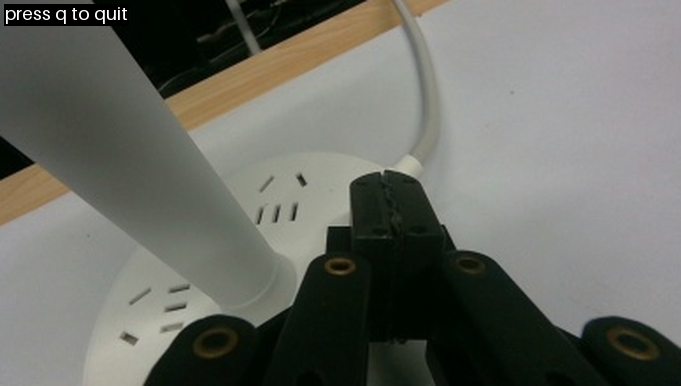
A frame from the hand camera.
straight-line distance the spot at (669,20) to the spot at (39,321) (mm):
327
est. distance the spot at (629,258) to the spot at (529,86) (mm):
93
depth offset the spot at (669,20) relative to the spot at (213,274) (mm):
88
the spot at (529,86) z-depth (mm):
179
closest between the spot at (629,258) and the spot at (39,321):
spot at (629,258)
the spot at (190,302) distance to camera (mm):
116
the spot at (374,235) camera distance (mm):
77
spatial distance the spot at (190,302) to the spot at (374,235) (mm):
70
